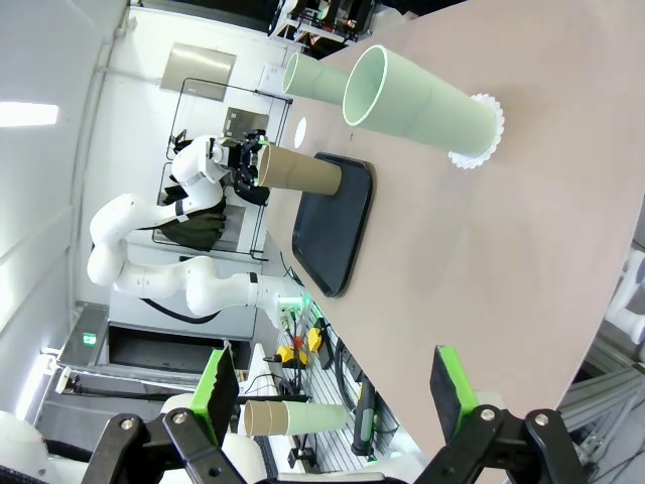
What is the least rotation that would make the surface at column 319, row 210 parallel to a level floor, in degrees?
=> 0
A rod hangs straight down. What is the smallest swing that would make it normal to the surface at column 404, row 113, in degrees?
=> 84
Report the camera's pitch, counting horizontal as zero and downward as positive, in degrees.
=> 23
